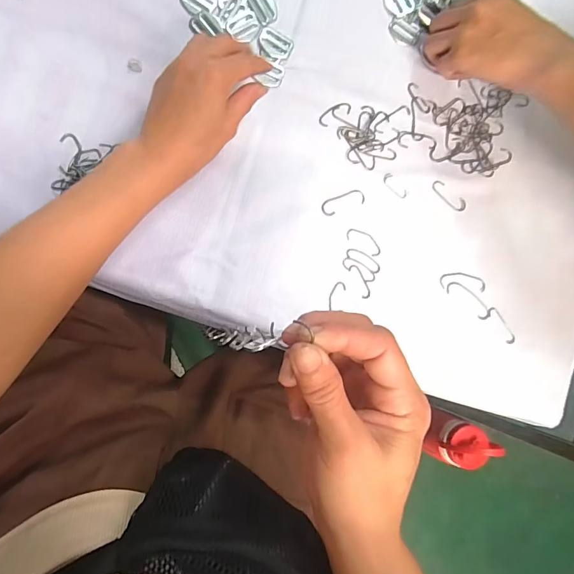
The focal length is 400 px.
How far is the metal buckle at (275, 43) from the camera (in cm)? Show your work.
Edge pixels: (257, 38), (290, 54)
Physical span ≈ 3.5 cm
Span in the image = √((290 - 257)² + (54 - 38)²) = 37 px
Distance = focal length × physical span / span in the image = 400 × 3.5 / 37 = 37.8 cm
